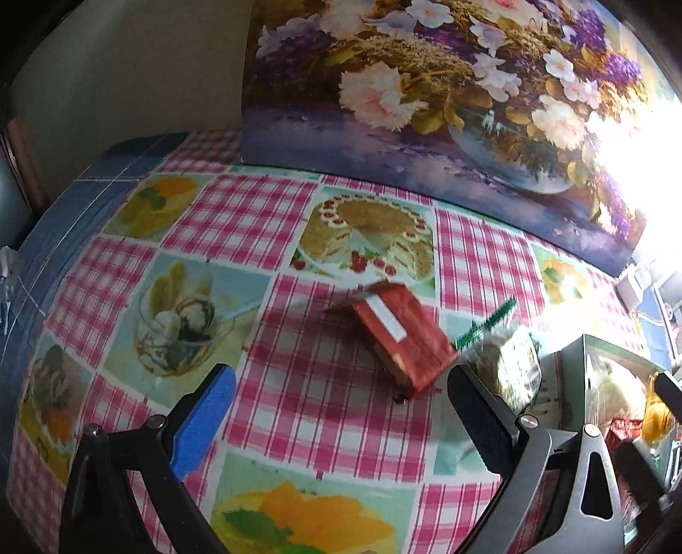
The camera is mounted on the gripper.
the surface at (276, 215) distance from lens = 23.1 cm
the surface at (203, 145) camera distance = 31.3 cm
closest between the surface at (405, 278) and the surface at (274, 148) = the surface at (405, 278)
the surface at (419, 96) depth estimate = 19.7 cm
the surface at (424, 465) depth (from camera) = 12.9 cm
